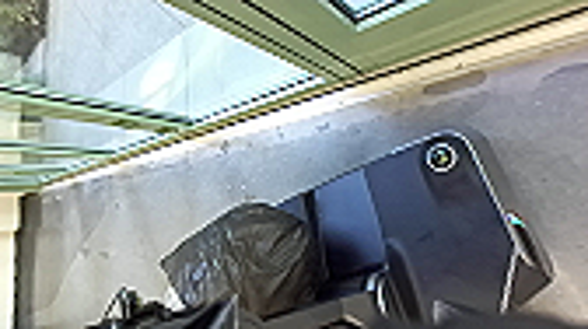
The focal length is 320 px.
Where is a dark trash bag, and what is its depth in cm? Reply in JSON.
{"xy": [250, 257], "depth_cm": 66.4}
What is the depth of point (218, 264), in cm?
64.9
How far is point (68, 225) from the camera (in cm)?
283.3
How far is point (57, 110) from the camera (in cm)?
115.8
